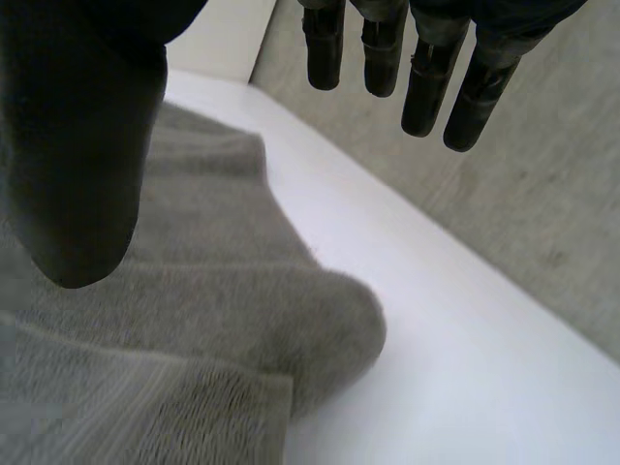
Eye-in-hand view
**Is the point at (372, 281) located more distant from the camera compared to the bare bench at (437, 369)? Write 1 for yes and 0 for no.**
1

**Which is farther out, the point at (326, 237) or the point at (324, 134)?**
the point at (324, 134)

**Camera-to-point at (199, 19) range?**
31.1 inches

**Find the real distance, not the image one, between the bare bench at (437, 369) and the point at (385, 150).**
18.3 inches

**Along the viewing direction, how far away is the point at (307, 157)?**
27.8 inches

**Tell me the distance from the camera to the point at (385, 150).**
29.3 inches

